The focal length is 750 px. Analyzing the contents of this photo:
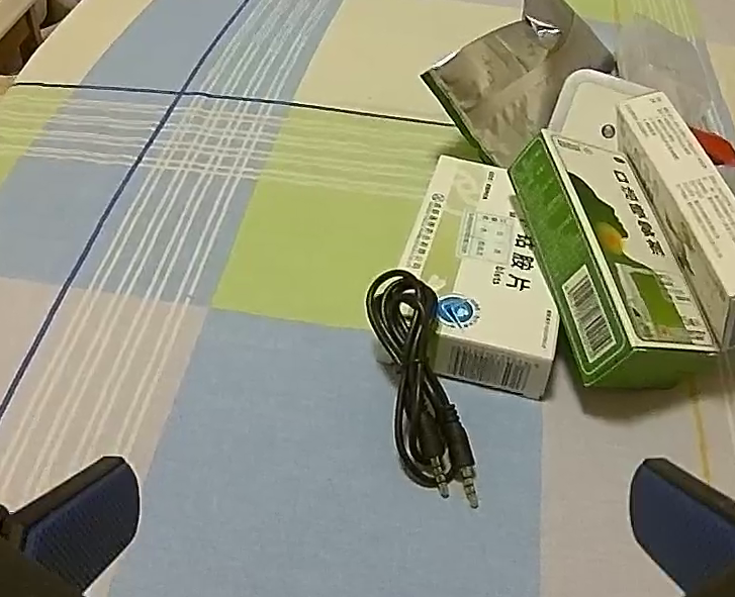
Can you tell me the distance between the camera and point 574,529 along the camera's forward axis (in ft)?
0.867

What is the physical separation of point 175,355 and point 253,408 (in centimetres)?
4.5

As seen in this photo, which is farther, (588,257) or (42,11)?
(42,11)

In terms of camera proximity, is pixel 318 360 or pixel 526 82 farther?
pixel 526 82

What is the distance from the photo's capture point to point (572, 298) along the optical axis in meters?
0.298

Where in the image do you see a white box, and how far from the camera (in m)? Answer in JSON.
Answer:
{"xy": [705, 215], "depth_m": 0.289}

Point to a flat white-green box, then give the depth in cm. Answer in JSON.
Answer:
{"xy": [487, 286], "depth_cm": 31.4}

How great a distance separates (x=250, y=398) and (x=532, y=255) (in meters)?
0.137

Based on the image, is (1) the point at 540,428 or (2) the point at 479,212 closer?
(1) the point at 540,428

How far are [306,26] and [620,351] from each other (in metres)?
0.355

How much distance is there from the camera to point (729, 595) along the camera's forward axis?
72mm

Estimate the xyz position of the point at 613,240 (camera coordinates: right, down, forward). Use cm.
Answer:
(10.0, -2.3, 29.8)

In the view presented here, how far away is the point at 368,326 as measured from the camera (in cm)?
33.0

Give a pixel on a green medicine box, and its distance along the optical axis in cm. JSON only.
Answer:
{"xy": [614, 266], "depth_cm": 28.7}

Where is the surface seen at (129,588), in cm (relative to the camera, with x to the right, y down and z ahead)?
(-8.4, 10.2, 24.3)

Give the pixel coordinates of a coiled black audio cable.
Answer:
(417, 377)

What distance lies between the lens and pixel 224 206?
38.2cm

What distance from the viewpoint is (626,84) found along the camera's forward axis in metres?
0.383

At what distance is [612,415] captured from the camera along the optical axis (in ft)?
0.985

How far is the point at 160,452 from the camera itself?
28.2cm

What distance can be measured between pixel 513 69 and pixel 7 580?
14.77 inches
